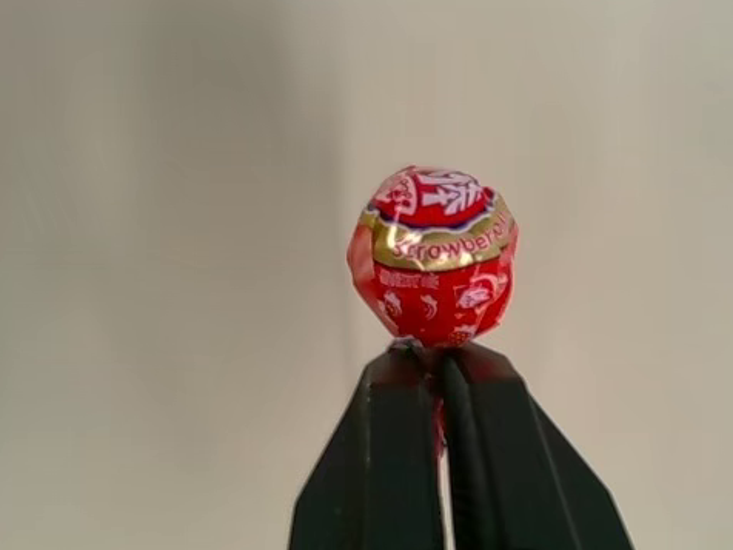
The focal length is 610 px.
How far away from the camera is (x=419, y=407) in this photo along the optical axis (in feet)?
0.236

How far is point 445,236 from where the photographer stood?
89 millimetres

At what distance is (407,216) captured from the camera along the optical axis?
0.297ft

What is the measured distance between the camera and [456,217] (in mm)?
90

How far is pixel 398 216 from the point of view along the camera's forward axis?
0.298 ft

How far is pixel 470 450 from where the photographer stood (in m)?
0.068

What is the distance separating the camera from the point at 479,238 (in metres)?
0.090

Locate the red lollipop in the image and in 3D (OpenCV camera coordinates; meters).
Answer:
(431, 254), at (0.009, -0.003, 0.088)

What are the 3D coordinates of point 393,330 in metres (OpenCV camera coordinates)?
(0.004, 0.009, 0.093)

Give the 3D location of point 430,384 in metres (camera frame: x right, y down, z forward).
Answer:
(0.009, 0.015, 0.084)

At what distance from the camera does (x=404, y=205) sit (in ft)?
0.300
